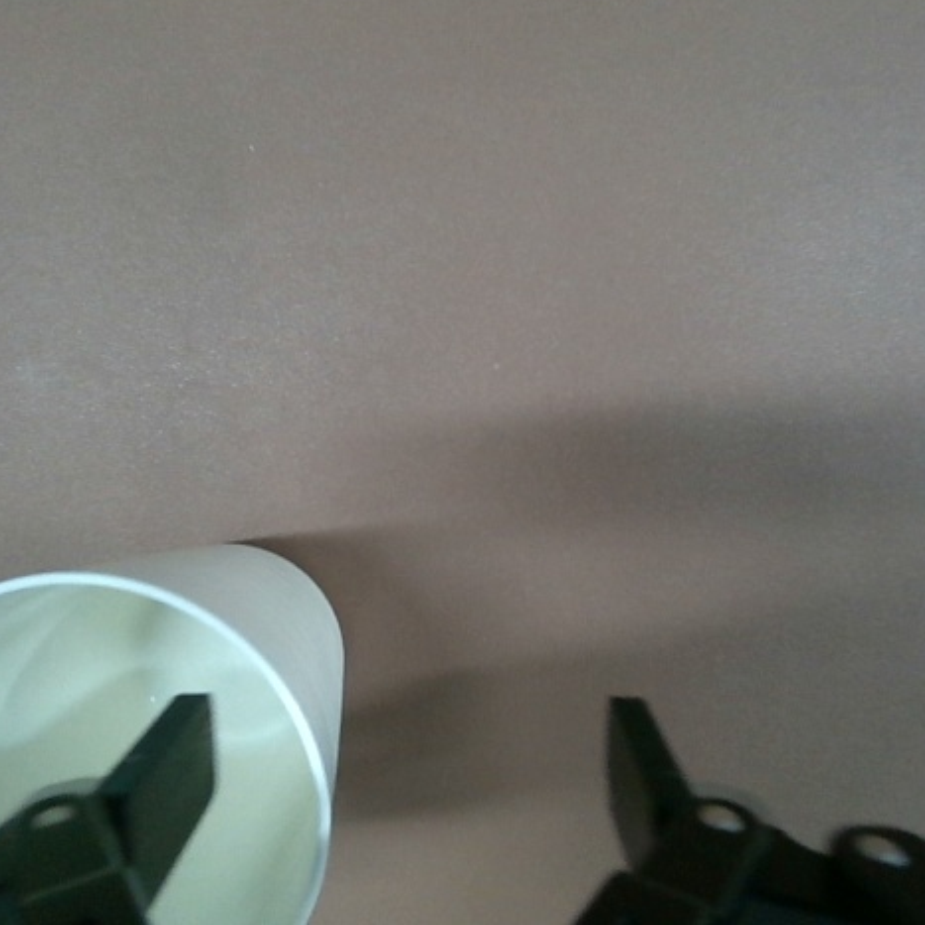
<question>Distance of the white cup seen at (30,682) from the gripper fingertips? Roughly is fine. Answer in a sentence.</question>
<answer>The white cup seen at (30,682) lies roughly 3 in from the fingertips.</answer>
